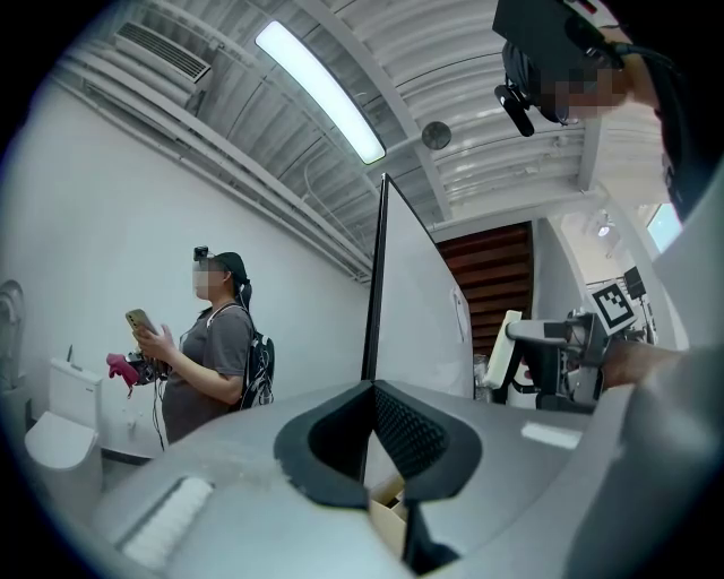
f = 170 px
[request] Distance of point (430, 261) relative to point (231, 230)?
1) 3.19 m 2) 1.81 m 3) 5.61 m
[reply] 2
[request] Looking at this photo, what's the depth of point (342, 357)?
1) 2.07 m 2) 1.26 m
[reply] 1
[request] Say the depth of point (313, 350).
1) 0.82 m 2) 1.80 m 3) 8.59 m 4) 3.93 m
[reply] 2
[request] Which is the closer of the two, point (430, 261) or point (341, 252)?
1) point (341, 252) 2) point (430, 261)
[reply] 2
